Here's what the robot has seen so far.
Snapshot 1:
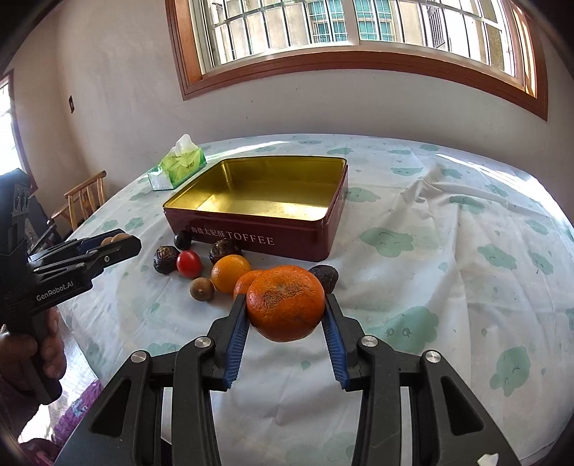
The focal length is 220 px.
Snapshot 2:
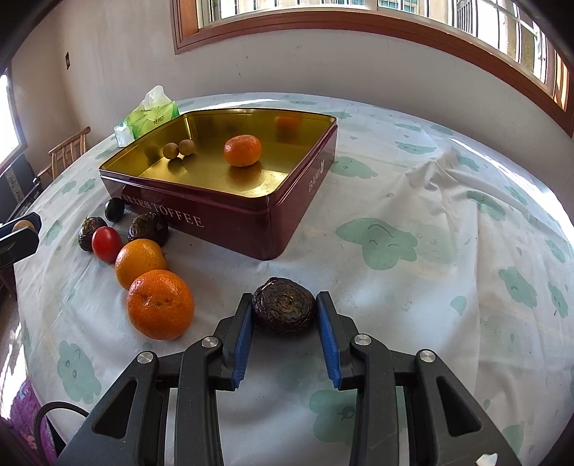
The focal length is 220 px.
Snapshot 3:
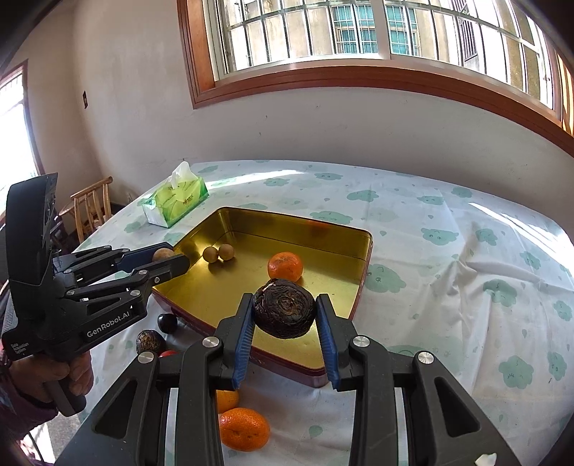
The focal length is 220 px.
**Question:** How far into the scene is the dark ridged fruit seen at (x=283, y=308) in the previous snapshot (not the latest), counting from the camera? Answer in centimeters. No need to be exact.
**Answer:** 11 centimetres.

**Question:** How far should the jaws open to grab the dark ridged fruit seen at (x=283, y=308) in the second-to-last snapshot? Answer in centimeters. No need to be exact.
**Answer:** 3 centimetres.

